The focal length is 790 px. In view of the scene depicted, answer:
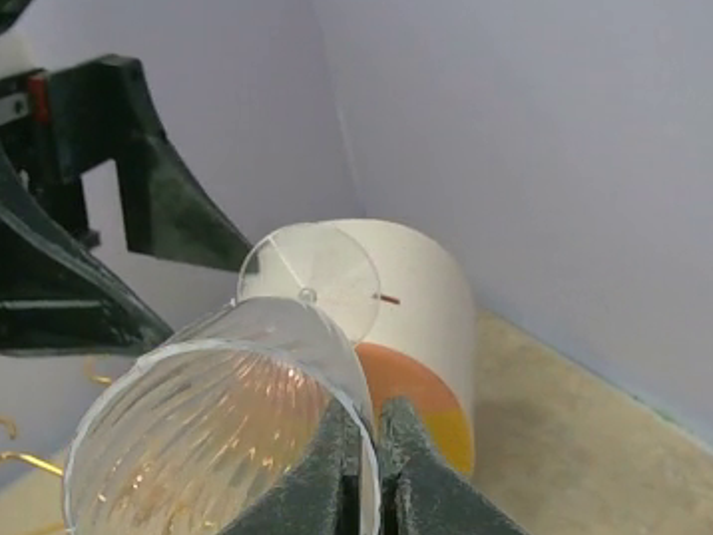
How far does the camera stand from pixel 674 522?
0.68 meters

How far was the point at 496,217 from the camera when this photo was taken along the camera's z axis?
2.866 ft

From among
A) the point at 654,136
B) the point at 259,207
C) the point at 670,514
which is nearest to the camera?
the point at 654,136

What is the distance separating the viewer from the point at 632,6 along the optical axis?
60.3cm

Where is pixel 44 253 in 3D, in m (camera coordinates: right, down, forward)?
(-0.123, -0.005, 0.313)

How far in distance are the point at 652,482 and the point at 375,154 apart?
526 mm

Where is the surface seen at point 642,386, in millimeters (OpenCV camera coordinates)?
(298, 125, 799)

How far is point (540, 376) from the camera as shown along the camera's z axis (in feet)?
2.80

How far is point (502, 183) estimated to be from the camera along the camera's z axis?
83.4cm

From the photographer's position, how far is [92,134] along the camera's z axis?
0.39 meters

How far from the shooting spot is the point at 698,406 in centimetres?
74.6

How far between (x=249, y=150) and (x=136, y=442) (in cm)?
82.5

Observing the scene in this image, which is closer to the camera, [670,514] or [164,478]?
[164,478]

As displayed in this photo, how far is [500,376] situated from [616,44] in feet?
1.27

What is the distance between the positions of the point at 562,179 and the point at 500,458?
0.28m

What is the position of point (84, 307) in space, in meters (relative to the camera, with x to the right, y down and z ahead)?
(-0.111, 0.017, 0.322)

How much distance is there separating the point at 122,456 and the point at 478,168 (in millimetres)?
726

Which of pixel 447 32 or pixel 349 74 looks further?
pixel 349 74

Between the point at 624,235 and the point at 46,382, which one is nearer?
the point at 624,235

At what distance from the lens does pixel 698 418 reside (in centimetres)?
75.0

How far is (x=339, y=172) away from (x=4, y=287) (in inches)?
30.23

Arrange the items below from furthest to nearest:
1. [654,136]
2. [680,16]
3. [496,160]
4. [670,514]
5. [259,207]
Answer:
[259,207] > [496,160] > [670,514] > [654,136] > [680,16]

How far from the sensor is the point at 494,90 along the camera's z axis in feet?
2.55
